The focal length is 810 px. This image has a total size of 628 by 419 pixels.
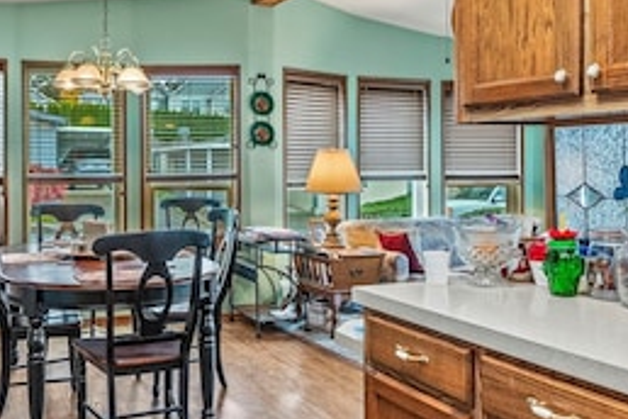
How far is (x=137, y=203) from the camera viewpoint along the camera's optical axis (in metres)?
6.28

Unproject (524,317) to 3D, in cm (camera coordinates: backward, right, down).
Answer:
(-186, 45, 24)

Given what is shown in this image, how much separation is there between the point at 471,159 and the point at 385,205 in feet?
3.20

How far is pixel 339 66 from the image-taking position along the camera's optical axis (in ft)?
23.5

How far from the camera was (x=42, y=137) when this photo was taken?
600cm

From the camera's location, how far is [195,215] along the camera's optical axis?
6.19 meters

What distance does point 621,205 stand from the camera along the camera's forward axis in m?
2.38

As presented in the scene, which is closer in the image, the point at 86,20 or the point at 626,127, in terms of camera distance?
the point at 626,127

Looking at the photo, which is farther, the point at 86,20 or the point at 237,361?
the point at 86,20

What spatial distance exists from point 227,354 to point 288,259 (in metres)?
1.59

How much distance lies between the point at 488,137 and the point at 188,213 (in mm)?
3266

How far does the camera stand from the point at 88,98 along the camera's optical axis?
6078mm

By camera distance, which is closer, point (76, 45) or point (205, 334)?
point (205, 334)

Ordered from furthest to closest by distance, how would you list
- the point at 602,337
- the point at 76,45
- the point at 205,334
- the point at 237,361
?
the point at 76,45
the point at 237,361
the point at 205,334
the point at 602,337

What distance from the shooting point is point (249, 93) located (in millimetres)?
6538

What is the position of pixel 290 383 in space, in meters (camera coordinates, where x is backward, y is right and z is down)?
(-4.63, -0.14, 0.98)

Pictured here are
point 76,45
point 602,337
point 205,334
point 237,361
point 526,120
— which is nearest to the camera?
point 602,337

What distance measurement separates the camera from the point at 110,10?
614 cm

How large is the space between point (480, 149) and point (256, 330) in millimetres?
3069

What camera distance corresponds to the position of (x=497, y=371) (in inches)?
68.0

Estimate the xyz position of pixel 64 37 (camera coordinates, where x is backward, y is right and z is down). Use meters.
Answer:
(-5.99, -1.91, -1.31)

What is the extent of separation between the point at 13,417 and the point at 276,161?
3.36 m

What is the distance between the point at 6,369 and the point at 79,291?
86cm
